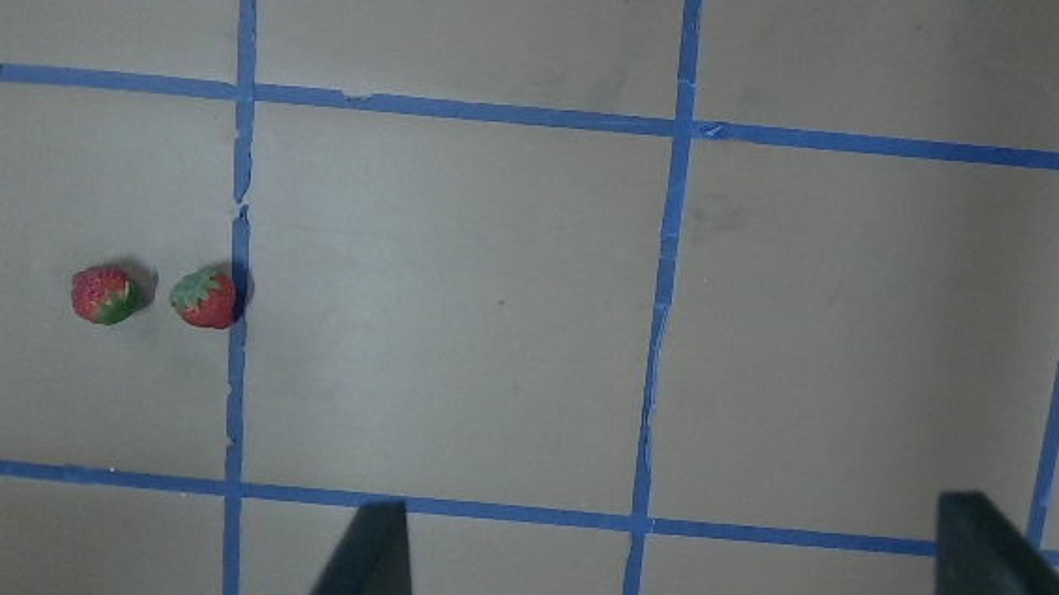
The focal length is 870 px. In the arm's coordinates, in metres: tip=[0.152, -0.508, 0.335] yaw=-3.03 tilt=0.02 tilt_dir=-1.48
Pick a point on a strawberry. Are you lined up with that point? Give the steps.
Strawberry: pixel (201, 296)
Where the gripper would land: (629, 254)
Offset right in the image ≈ -0.233 m
Offset up in the image ≈ -0.014 m
Image right, in the arm's axes = (cos(yaw), sin(yaw)) = (cos(-3.03), sin(-3.03)) = (-0.994, -0.111)
Image up, in the arm's axes = (-sin(yaw), cos(yaw)) = (0.111, -0.994)
Move = offset right × image right + offset up × image up = -0.233 × (-0.994, -0.111) + (-0.014) × (0.111, -0.994) = (0.230, 0.040) m
Goal = tip + move = (0.152, -0.508) + (0.230, 0.040) = (0.382, -0.468) m
Distance to move = √(0.230² + 0.040²) = 0.233 m
Lined up (within 0.02 m)? 0.233 ≥ 0.02, so no
